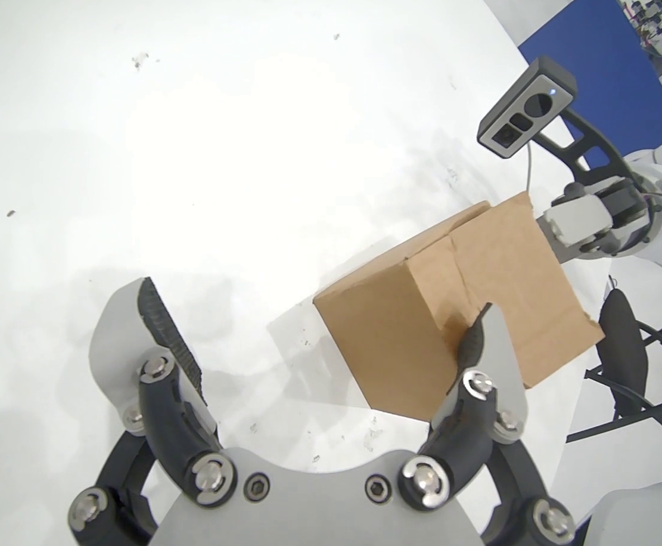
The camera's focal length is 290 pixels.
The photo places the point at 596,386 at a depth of 1.73 meters.
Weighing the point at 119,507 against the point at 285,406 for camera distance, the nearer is the point at 119,507.
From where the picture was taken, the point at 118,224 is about 0.13 meters away.
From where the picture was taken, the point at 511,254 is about 0.13 meters away.
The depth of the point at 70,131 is 0.13 meters.
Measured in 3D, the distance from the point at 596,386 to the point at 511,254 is 2.36 meters.
